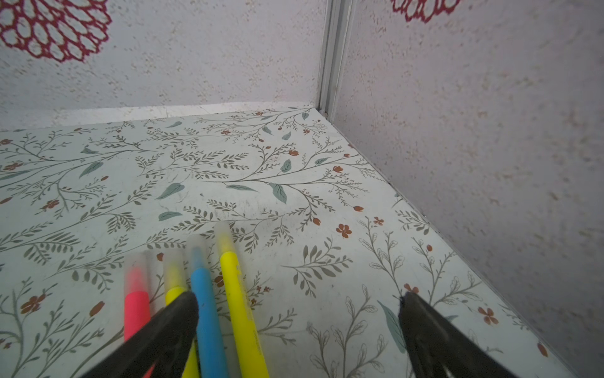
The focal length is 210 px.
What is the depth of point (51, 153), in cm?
28.7
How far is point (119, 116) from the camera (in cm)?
39.0
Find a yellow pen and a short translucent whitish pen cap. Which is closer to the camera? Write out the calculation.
Yellow pen: pixel (252, 365), depth ≈ 13.4 cm
Short translucent whitish pen cap: pixel (135, 261), depth ≈ 18.9 cm
Depths: 13.4 < 18.9
Closer: yellow pen
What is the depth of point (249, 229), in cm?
22.4
